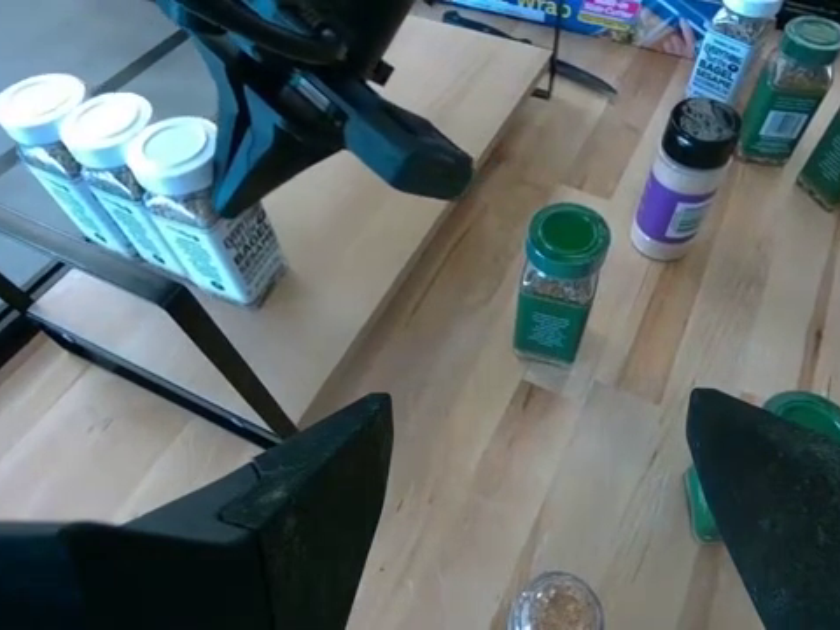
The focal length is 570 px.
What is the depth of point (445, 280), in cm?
41.7
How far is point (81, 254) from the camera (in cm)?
19.7
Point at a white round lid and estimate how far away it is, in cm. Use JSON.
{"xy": [32, 105], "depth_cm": 28.8}
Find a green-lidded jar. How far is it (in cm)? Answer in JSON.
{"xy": [569, 233], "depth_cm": 30.1}
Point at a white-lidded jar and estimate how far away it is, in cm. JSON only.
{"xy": [226, 247], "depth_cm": 30.5}
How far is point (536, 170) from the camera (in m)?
0.483
